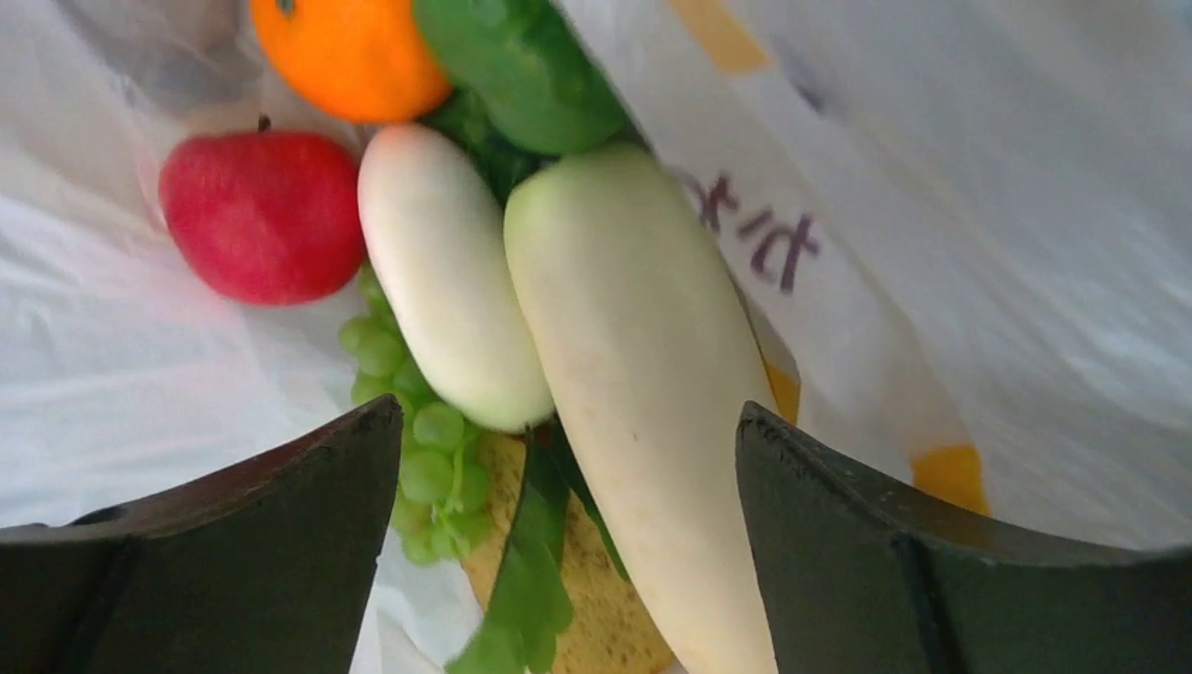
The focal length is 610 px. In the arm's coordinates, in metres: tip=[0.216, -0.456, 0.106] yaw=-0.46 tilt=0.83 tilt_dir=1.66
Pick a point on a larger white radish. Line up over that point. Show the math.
Larger white radish: pixel (633, 381)
Where the gripper would land: (629, 382)
Offset right in the picture ≈ 0.001 m
Offset up in the picture ≈ 0.000 m
Picture right, in the arm's axes = (cos(yaw), sin(yaw)) = (cos(-0.46), sin(-0.46)) = (0.896, -0.444)
Picture up, in the arm's axes = (-sin(yaw), cos(yaw)) = (0.444, 0.896)
Move = offset right * picture right + offset up * picture up = 0.001 * (0.896, -0.444) + 0.000 * (0.444, 0.896) = (0.001, 0.000) m
Goal = tip + move = (0.216, -0.456) + (0.001, 0.000) = (0.217, -0.456) m
Length of the move = sqrt(0.001^2 + 0.000^2) = 0.001 m
Lined up before moving (within 0.02 m)? 0.001 < 0.02, so yes
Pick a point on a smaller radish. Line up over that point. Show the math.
Smaller radish: pixel (451, 274)
Where the gripper would land: (629, 382)
Offset right in the picture ≈ -0.076 m
Offset up in the picture ≈ 0.026 m
Picture right, in the arm's axes = (cos(yaw), sin(yaw)) = (cos(-0.46), sin(-0.46)) = (0.896, -0.444)
Picture up, in the arm's axes = (-sin(yaw), cos(yaw)) = (0.444, 0.896)
Move = offset right * picture right + offset up * picture up = -0.076 * (0.896, -0.444) + 0.026 * (0.444, 0.896) = (-0.057, 0.057) m
Goal = tip + move = (0.216, -0.456) + (-0.057, 0.057) = (0.159, -0.399) m
Length of the move = sqrt((-0.057)^2 + 0.057^2) = 0.081 m
Lined up before moving (within 0.02 m)? 0.081 >= 0.02, so no
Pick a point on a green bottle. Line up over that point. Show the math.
Green bottle: pixel (529, 62)
Where the gripper would land: (629, 382)
Offset right in the picture ≈ -0.032 m
Offset up in the picture ≈ 0.090 m
Picture right, in the arm's axes = (cos(yaw), sin(yaw)) = (cos(-0.46), sin(-0.46)) = (0.896, -0.444)
Picture up, in the arm's axes = (-sin(yaw), cos(yaw)) = (0.444, 0.896)
Move = offset right * picture right + offset up * picture up = -0.032 * (0.896, -0.444) + 0.090 * (0.444, 0.896) = (0.011, 0.095) m
Goal = tip + move = (0.216, -0.456) + (0.011, 0.095) = (0.227, -0.361) m
Length of the move = sqrt(0.011^2 + 0.095^2) = 0.096 m
Lined up before moving (within 0.02 m)? 0.096 >= 0.02, so no
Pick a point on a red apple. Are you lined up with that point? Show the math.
Red apple: pixel (260, 209)
Where the gripper would land: (629, 382)
Offset right in the picture ≈ -0.155 m
Offset up in the picture ≈ 0.048 m
Picture right, in the arm's axes = (cos(yaw), sin(yaw)) = (cos(-0.46), sin(-0.46)) = (0.896, -0.444)
Picture up, in the arm's axes = (-sin(yaw), cos(yaw)) = (0.444, 0.896)
Move = offset right * picture right + offset up * picture up = -0.155 * (0.896, -0.444) + 0.048 * (0.444, 0.896) = (-0.118, 0.112) m
Goal = tip + move = (0.216, -0.456) + (-0.118, 0.112) = (0.098, -0.344) m
Length of the move = sqrt((-0.118)^2 + 0.112^2) = 0.163 m
Lined up (within 0.02 m)? 0.163 >= 0.02, so no
